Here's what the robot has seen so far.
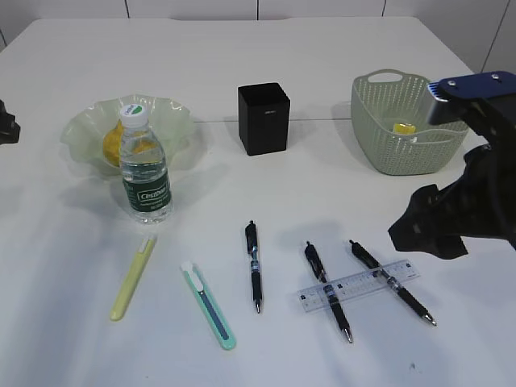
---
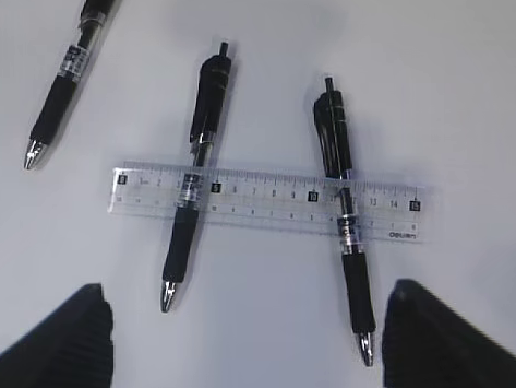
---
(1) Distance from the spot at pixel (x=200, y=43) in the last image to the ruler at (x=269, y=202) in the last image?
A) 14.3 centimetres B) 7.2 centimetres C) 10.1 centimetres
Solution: C)
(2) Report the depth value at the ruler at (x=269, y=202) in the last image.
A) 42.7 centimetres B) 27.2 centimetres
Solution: B)
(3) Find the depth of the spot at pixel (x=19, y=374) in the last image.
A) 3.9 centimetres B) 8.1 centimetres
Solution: B)
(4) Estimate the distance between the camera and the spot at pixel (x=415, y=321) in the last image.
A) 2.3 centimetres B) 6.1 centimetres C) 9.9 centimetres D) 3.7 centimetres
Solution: C)
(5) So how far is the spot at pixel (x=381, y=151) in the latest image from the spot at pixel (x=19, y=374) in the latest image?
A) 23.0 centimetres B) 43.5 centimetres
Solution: A)
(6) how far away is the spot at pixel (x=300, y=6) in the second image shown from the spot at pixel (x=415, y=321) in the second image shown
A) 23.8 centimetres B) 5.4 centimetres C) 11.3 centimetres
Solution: A)
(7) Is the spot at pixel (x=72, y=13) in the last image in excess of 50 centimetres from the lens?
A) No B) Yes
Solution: A)
